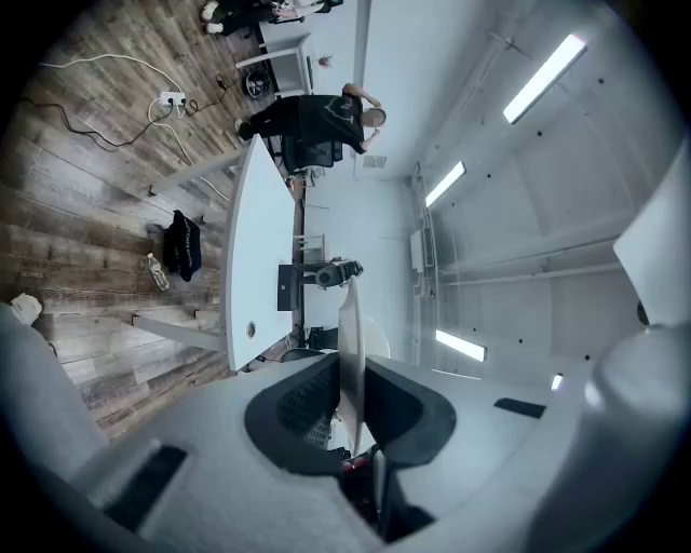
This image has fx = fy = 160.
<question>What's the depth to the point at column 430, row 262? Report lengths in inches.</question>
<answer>about 121.3 in</answer>
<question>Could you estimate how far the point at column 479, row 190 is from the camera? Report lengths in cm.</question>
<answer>about 200.1 cm</answer>
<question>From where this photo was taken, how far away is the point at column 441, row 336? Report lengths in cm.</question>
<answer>about 246.7 cm</answer>
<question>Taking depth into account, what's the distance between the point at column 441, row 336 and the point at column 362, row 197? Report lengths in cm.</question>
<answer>about 368.2 cm</answer>
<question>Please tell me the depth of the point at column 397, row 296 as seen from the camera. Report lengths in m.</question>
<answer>about 3.790 m</answer>
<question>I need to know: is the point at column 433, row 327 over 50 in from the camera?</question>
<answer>yes</answer>
